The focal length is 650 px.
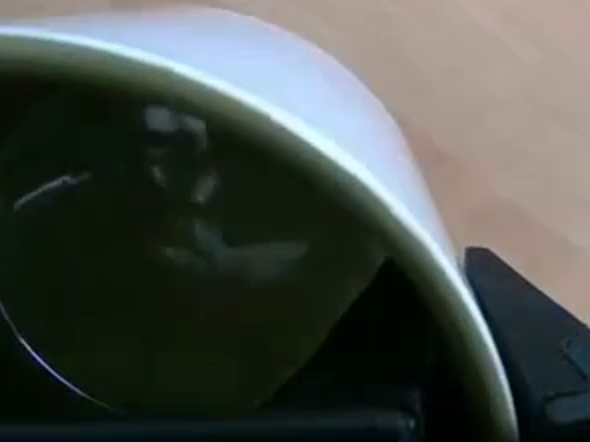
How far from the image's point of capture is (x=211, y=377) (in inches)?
5.71

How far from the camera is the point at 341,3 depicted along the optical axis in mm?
185

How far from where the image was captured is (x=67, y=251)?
14.3cm

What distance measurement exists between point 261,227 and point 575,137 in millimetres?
103

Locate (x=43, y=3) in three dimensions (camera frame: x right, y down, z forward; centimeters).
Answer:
(-7.3, -6.4, 19.5)

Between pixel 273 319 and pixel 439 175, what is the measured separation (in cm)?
7.4

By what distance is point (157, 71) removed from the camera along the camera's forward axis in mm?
59

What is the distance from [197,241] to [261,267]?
15mm

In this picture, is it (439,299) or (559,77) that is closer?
(439,299)

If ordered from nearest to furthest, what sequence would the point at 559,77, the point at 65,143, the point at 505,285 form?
the point at 505,285 → the point at 65,143 → the point at 559,77

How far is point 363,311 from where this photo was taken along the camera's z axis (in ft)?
0.272

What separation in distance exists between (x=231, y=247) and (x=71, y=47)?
0.275ft

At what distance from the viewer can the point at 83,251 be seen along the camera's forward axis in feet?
0.470

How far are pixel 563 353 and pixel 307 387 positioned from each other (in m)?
0.028

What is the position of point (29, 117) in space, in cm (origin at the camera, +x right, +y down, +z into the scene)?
(-5.3, -2.1, 13.8)

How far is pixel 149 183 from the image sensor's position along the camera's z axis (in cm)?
14.0

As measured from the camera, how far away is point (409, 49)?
184 mm

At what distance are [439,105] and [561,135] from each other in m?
0.038

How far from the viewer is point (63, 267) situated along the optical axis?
14.4 cm

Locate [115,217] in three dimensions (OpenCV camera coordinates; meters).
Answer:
(-0.037, -0.001, 0.142)

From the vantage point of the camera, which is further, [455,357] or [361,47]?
[361,47]

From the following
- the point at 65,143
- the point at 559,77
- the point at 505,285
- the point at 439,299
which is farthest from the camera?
the point at 559,77
